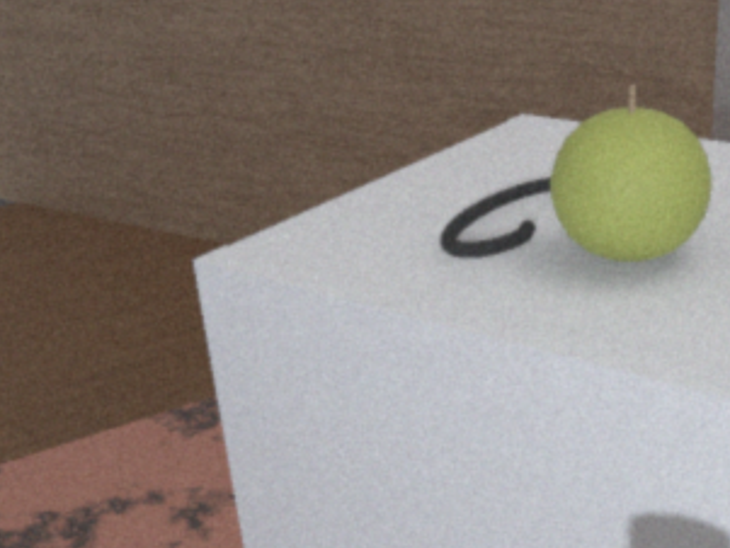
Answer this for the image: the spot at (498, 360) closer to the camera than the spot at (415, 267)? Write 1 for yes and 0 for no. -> 1
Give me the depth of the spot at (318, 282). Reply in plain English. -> Depth: 425 mm.
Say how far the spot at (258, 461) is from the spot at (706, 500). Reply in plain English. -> My estimate is 214 mm.
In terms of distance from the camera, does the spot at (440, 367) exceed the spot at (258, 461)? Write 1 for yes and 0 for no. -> 0
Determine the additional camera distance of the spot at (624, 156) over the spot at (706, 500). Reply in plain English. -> Close to 54 mm.
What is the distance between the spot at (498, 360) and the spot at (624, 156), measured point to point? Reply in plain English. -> They're about 88 mm apart.
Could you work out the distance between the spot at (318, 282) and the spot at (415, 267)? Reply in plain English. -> Roughly 38 mm.
